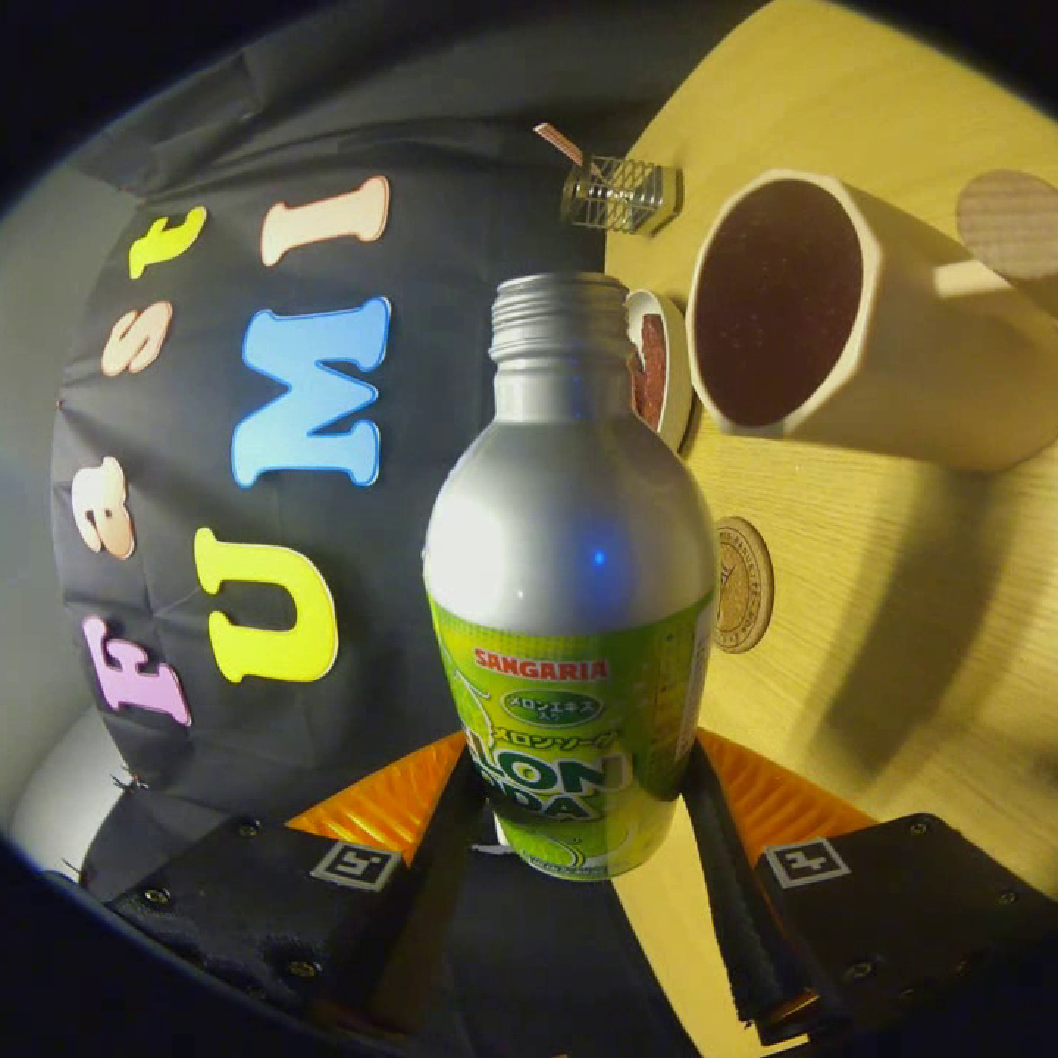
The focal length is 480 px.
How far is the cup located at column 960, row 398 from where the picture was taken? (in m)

0.085 m

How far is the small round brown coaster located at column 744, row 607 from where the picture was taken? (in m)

0.308 m

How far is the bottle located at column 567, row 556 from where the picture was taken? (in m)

0.080 m

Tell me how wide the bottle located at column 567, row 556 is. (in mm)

58 mm

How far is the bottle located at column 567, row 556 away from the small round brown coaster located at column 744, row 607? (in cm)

25.6 cm

